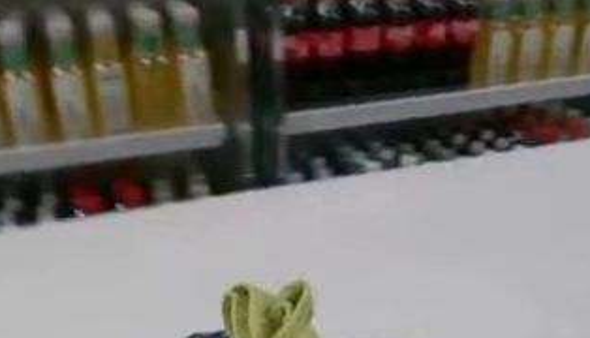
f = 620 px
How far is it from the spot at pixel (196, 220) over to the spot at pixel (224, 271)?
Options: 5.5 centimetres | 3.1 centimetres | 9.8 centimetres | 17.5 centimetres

9.8 centimetres

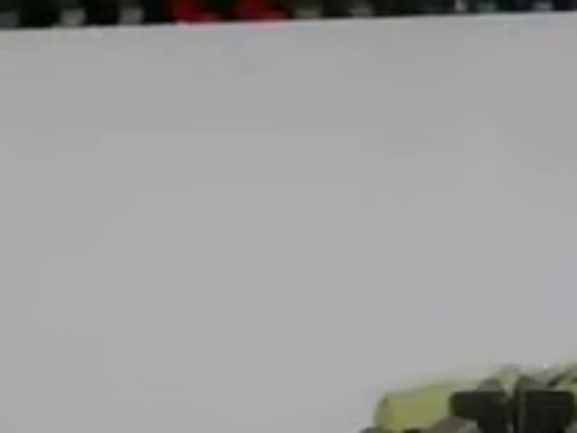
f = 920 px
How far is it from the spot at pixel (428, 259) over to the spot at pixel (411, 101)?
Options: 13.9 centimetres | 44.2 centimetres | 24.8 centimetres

13.9 centimetres

